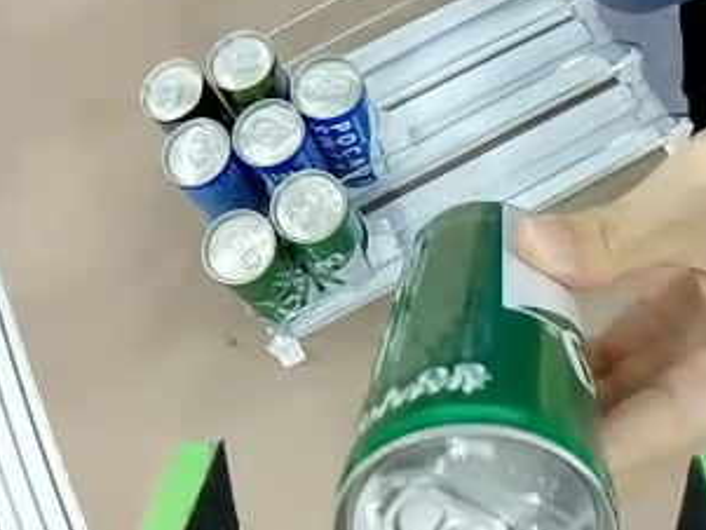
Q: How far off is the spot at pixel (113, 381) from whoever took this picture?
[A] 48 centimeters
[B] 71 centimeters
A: B
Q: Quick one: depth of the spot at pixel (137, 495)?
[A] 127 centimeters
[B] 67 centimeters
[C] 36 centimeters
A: B
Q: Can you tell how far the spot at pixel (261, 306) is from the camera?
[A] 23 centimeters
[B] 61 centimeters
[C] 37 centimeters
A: B
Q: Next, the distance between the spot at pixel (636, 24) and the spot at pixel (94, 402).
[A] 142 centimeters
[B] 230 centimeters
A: A
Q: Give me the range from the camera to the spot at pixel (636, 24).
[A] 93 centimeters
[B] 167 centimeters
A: B
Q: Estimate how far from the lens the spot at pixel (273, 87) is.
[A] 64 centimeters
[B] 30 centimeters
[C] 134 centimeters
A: A
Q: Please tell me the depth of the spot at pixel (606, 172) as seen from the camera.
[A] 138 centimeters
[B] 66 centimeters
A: B
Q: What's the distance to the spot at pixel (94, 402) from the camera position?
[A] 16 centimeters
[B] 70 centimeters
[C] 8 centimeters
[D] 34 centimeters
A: B
